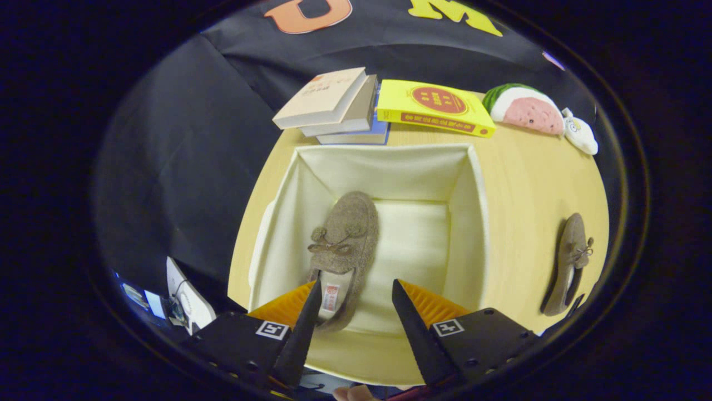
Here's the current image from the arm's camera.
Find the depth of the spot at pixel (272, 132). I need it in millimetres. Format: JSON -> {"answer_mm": 761}
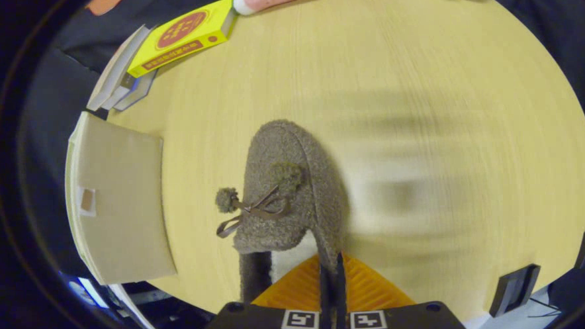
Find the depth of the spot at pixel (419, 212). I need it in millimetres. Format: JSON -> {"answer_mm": 173}
